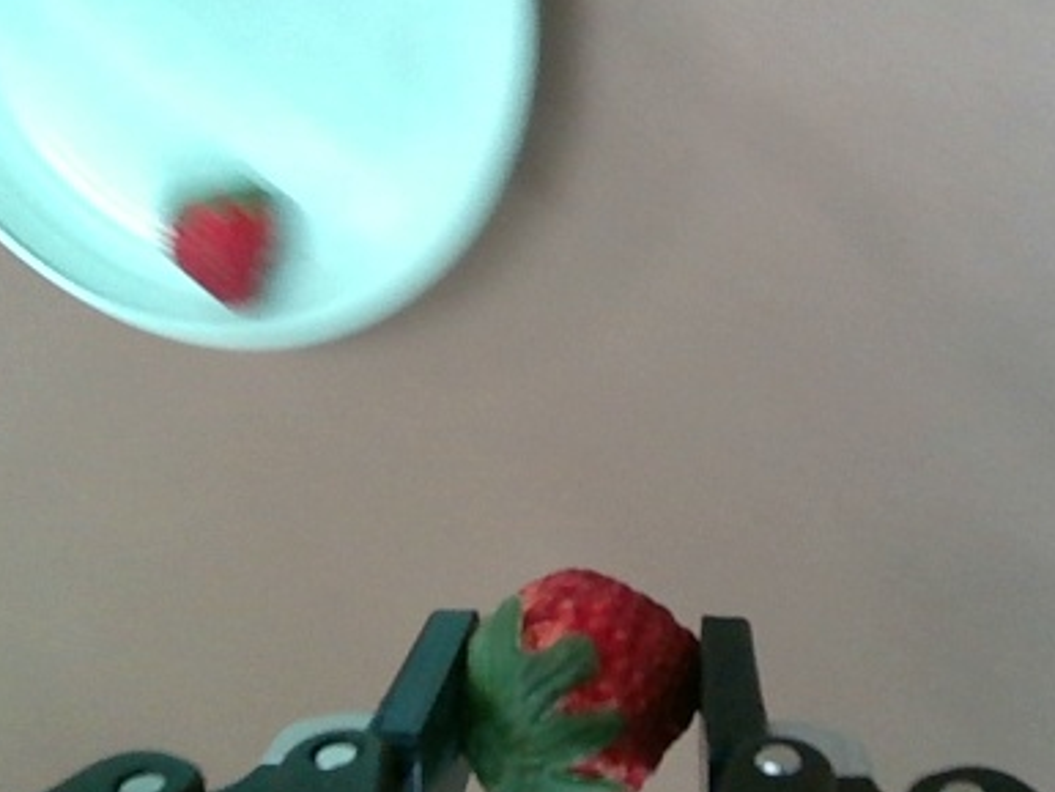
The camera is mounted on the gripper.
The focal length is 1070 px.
1. Set the gripper width for the red strawberry located at [220, 239]: how wide is it?
2.8 centimetres
2. Can you tell how far the red strawberry located at [220, 239] is from the camera?
29.9 centimetres
